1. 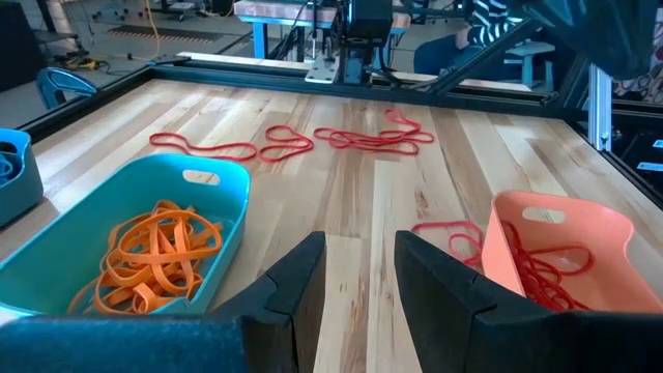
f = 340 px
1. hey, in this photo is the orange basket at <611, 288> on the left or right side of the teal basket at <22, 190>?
right
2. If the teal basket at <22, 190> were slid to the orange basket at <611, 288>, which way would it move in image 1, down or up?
down
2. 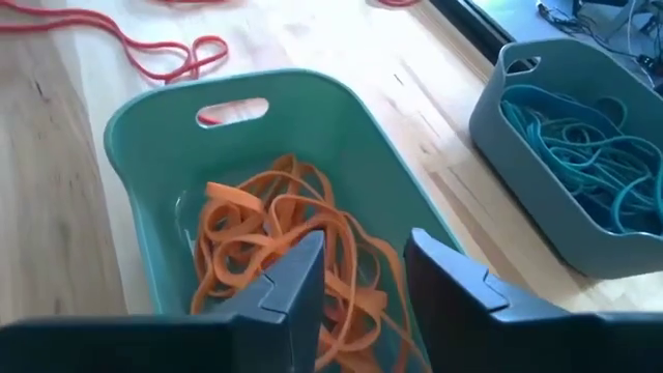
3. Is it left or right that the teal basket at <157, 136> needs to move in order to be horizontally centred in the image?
right
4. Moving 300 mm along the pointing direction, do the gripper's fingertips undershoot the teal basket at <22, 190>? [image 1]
no
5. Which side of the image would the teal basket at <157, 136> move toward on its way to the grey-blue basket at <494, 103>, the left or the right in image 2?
right
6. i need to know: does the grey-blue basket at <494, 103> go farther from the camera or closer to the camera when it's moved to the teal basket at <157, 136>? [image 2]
closer
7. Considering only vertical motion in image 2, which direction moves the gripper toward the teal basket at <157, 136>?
up
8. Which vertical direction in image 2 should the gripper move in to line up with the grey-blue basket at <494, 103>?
up
